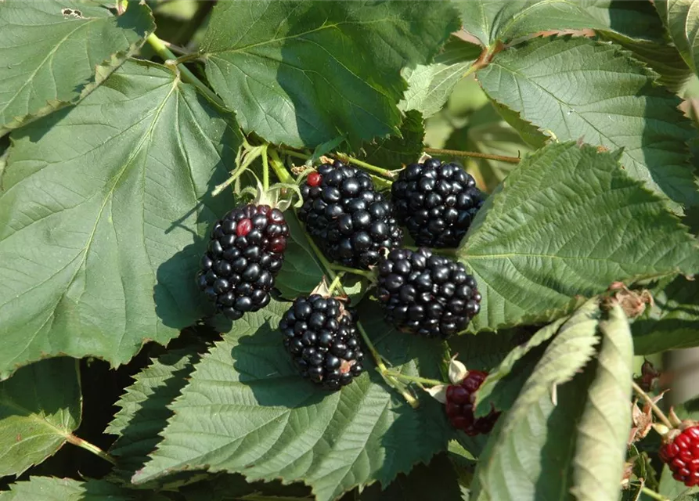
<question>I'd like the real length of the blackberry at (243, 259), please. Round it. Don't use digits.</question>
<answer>Three centimetres.</answer>
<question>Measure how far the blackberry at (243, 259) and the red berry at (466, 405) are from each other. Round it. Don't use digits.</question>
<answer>Six centimetres.</answer>
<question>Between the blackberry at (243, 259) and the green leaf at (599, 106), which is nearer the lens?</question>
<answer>The blackberry.</answer>
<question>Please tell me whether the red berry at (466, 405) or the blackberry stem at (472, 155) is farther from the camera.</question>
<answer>The blackberry stem.</answer>
